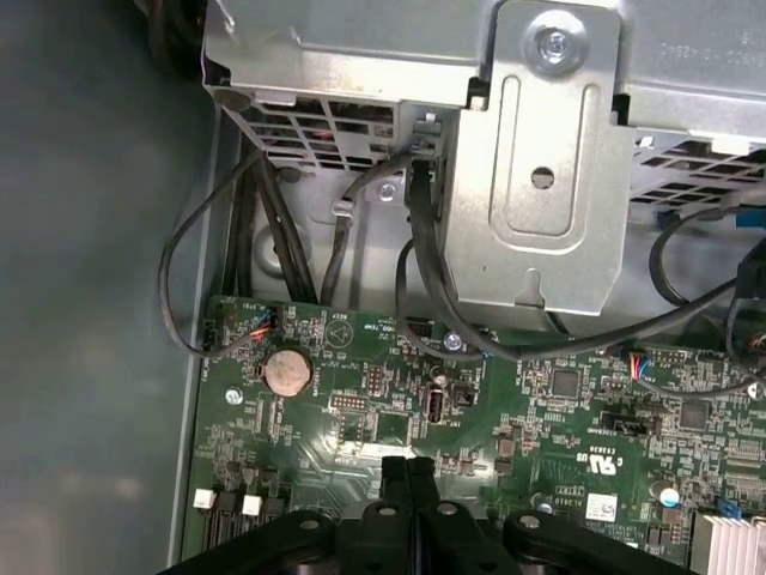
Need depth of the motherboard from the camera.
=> Roughly 20.9 centimetres.
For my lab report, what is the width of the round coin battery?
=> Roughly 2.1 centimetres.
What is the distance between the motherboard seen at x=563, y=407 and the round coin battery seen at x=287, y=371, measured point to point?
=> Roughly 12.2 centimetres.
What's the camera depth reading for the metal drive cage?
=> Roughly 13.0 centimetres.
